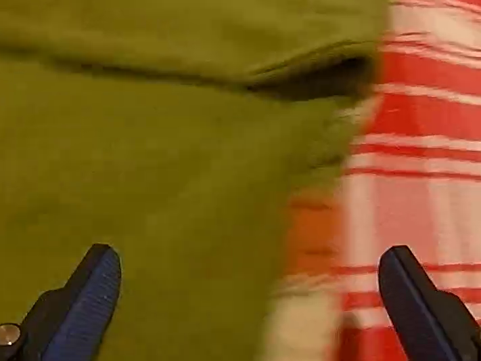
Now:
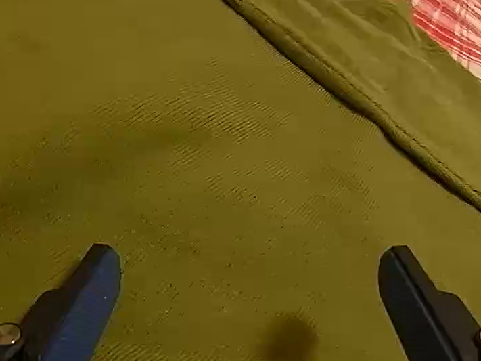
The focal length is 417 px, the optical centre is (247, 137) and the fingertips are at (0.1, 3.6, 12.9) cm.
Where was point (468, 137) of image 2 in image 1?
[184, 0]
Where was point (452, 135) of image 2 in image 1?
[155, 11]
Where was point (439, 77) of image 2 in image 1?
out of view
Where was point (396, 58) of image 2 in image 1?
out of view
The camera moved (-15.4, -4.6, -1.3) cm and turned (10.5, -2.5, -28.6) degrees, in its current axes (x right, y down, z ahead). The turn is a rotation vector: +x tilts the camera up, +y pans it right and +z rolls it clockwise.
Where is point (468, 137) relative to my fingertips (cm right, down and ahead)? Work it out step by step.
Same point in image 1: (184, 0)
Lens distortion: too large to triangulate
Estimated depth ≈ 26.3 cm
Right of the camera ≈ 15.5 cm
Down from the camera ≈ 0.0 cm
Offset = (right, down, depth) - fingertips = (15.5, 0.0, 26.3) - (0.1, 3.6, 12.9) = (15.4, -3.6, 13.4) cm
Between the fingers? no
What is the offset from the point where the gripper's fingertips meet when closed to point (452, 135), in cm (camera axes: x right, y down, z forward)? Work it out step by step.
Same point in image 1: (155, 11)
Lens distortion: too large to triangulate
Estimated depth ≈ 25.6 cm
Right of the camera ≈ 13.8 cm
Down from the camera ≈ -0.1 cm
Offset = (right, down, depth) - fingertips = (13.8, -0.1, 25.6) - (0.1, 3.6, 12.9) = (13.7, -3.7, 12.7) cm
Between the fingers? no
